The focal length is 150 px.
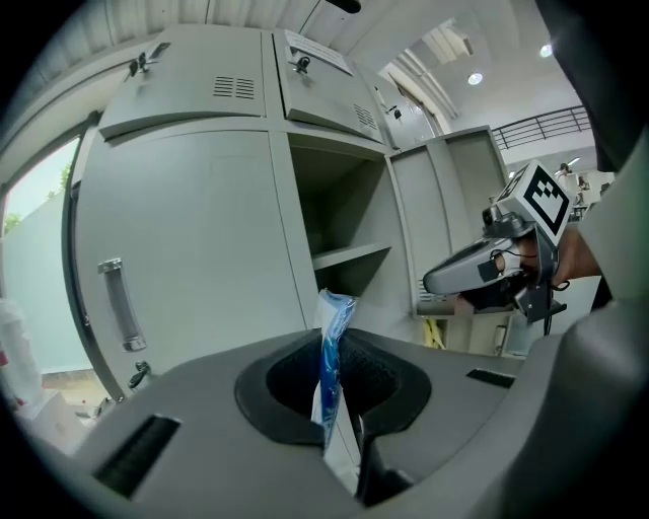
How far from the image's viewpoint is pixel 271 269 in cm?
18.6

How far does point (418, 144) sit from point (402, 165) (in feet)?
0.21

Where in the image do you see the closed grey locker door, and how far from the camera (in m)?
(193, 254), 0.140 m

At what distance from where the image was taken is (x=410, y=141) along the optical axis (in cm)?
38.9

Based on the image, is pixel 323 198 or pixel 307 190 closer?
pixel 307 190

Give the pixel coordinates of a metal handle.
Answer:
[114,300]

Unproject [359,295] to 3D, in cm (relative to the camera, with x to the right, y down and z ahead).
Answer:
(12.9, 14.1, 56.5)

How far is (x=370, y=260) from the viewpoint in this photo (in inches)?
18.82

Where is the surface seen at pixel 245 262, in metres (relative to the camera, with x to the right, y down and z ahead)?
(-0.094, 0.004, 0.170)

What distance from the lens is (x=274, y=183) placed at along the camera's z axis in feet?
0.62

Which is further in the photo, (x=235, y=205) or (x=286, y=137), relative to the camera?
(x=286, y=137)

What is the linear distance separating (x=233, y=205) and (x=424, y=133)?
81.5cm

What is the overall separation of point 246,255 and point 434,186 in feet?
1.27

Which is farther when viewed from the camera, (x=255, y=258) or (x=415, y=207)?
(x=415, y=207)

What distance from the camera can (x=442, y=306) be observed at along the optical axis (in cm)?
31.9

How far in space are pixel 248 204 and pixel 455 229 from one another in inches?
15.07

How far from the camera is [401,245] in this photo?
370 mm

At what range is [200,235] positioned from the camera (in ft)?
0.47

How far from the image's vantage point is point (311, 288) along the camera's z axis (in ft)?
0.70
